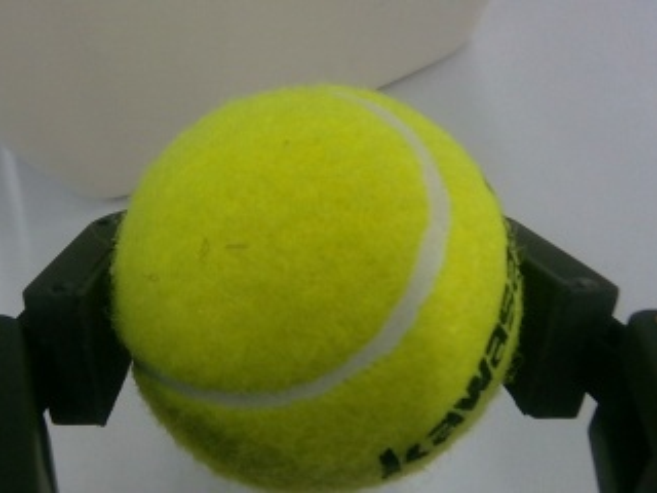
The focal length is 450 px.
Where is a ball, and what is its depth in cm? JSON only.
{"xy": [308, 280], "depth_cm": 6.3}
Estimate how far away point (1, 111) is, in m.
0.156
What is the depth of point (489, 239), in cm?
6.7
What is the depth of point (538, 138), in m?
0.231
